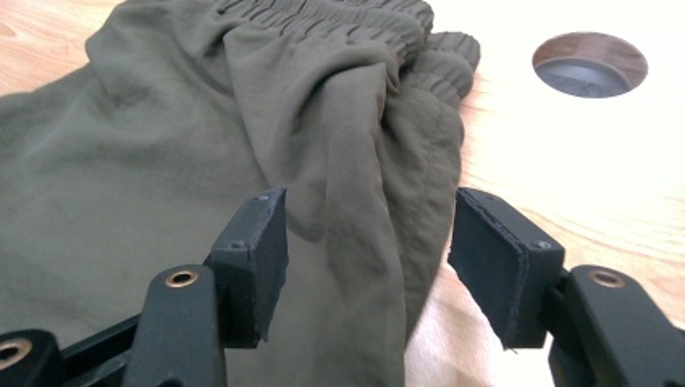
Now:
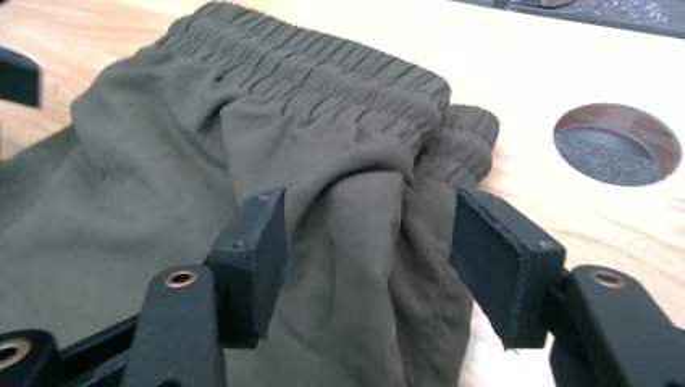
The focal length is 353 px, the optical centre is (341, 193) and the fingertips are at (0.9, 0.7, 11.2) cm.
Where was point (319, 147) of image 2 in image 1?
[313, 55]
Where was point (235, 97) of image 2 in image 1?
[237, 24]
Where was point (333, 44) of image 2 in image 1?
out of view
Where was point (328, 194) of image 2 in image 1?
[322, 89]
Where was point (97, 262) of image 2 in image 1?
[114, 173]
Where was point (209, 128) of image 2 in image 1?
[213, 54]
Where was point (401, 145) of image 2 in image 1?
[387, 49]
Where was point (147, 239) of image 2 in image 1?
[160, 146]
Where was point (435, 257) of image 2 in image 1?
[419, 151]
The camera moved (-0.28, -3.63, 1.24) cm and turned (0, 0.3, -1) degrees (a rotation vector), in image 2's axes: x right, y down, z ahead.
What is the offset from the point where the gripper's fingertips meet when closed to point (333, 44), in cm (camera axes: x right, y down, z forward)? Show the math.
In image 1: out of view, so can't triangulate
Depth ≈ 16.9 cm
Right of the camera = (x - centre x) * depth / focal length = (333 - 341) * 16.9 / 353 = -0.4 cm
Down from the camera = (y - centre y) * depth / focal length = (44 - 193) * 16.9 / 353 = -7.1 cm
From the fingertips = (right, down, depth) - fingertips = (-0.4, -7.1, 16.9) - (0.9, 0.7, 11.2) = (-1.3, -7.8, 5.7) cm
Between the fingers? no
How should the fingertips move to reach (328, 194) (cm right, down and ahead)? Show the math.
In image 1: (322, 89)
Lens distortion: small
Corrected for the turn = (322, 89) rotated by (0, -0.3, 1) degrees = (322, 89)
Shift in y = 89 - 194 = -105 px
Pixels from centre = 89 - 193 = -104 px
Depth = (focal length * move down - pixels from centre * move ahead) / shift = (353 * (-3.63) - (-104) * 1.24) / (-105) = (-1281.39 - (-128.96)) / (-105) = -1152.43 / (-105) = 11.0 cm
Right of the camera = (x - centre x) * depth / focal length = (328 - 341) * 11.0 / 353 = -0.4 cm
Down from the camera = (y - centre y) * depth / focal length = (194 - 193) * 11.0 / 353 = 0.0 cm
From the fingertips = (right, down, depth) - fingertips = (-0.4, 0.0, 11.0) - (0.9, 0.7, 11.2) = (-1.3, -0.7, -0.2) cm
Between the fingers? yes
